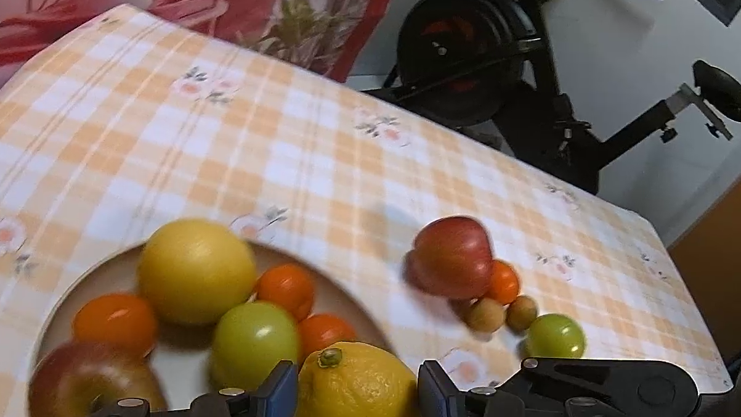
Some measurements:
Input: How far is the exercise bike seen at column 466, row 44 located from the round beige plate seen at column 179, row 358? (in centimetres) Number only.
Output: 138.2
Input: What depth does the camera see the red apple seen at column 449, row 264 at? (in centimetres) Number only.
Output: 30.8
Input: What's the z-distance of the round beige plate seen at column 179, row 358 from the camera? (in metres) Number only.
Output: 0.226
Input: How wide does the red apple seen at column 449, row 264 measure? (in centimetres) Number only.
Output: 6.1
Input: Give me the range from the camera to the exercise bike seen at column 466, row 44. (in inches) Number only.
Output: 51.5
